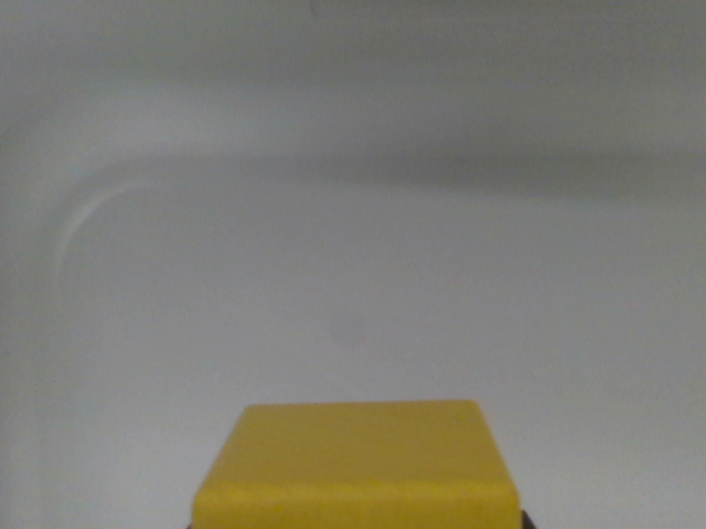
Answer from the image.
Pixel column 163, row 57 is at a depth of 273 mm.
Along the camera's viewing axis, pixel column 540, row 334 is 291 mm out.
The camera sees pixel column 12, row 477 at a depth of 297 mm.
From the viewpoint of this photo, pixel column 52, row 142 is 278 mm away.
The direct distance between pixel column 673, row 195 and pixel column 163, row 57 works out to 189 mm.
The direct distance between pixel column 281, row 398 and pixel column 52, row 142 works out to 124 mm.
